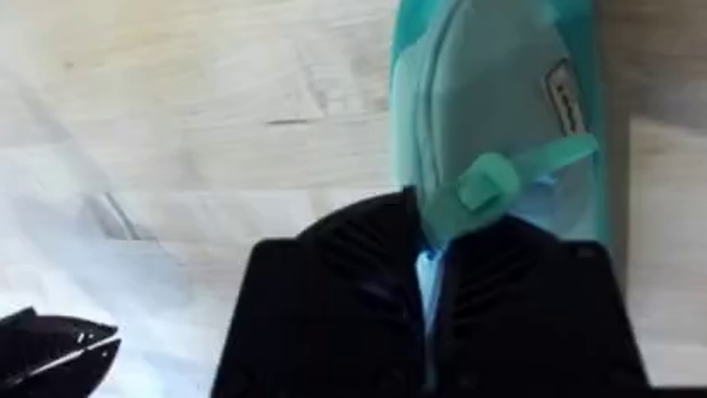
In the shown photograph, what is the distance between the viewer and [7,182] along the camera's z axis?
0.60 metres

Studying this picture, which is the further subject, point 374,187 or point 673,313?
point 374,187

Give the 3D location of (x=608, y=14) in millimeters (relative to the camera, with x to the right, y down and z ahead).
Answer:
(96, -70, 225)

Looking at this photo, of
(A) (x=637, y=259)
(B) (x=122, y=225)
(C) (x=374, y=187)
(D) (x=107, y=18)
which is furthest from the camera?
(B) (x=122, y=225)

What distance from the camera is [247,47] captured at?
1.108 ft

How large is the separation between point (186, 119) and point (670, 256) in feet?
0.95

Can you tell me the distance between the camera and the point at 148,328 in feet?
2.06

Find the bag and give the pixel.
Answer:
(501, 69)

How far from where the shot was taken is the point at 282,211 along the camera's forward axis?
1.338 feet

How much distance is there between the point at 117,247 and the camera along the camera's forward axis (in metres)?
0.56

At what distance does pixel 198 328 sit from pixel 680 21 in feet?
1.55

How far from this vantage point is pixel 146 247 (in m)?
0.53

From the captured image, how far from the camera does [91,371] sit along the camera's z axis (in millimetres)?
456

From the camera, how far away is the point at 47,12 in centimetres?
41.7

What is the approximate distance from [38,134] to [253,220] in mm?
208

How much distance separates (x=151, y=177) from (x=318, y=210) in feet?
0.48

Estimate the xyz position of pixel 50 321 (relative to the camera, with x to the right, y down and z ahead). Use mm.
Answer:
(-200, 81, 449)

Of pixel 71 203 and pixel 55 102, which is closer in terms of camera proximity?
pixel 55 102
